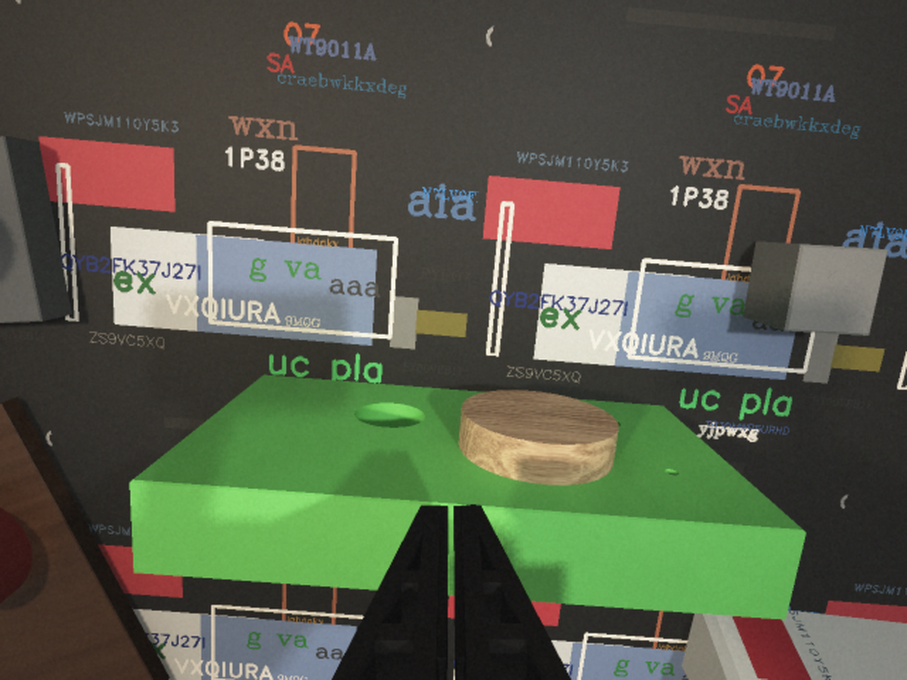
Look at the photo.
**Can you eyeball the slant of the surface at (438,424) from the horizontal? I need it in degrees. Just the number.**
90

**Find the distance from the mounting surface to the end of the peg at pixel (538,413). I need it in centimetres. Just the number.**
1.2

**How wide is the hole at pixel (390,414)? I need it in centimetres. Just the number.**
2.5

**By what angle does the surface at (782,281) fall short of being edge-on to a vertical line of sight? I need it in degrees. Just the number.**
0

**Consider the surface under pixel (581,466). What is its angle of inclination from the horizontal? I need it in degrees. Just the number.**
23

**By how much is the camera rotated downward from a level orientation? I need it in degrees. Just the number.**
78

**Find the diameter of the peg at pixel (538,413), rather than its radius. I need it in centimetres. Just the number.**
4.8

